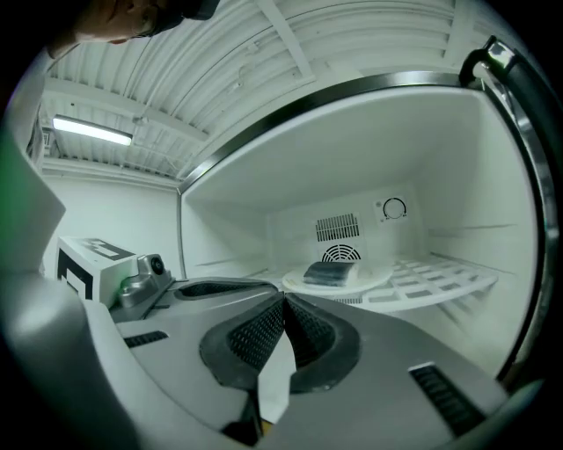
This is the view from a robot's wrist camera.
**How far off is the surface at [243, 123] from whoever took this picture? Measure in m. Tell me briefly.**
Maybe 1.82 meters.

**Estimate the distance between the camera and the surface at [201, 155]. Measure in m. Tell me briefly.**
The camera is 2.32 meters from the surface at [201, 155].

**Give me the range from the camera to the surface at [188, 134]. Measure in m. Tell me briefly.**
I'd estimate 1.70 meters.

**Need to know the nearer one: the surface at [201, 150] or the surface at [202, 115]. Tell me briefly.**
The surface at [202, 115] sits closer.

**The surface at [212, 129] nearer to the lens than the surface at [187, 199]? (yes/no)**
No.

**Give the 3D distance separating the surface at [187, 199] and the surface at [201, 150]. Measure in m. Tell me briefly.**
The distance is about 2.87 meters.

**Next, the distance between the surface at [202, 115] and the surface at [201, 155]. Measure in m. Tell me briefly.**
They're about 0.84 meters apart.

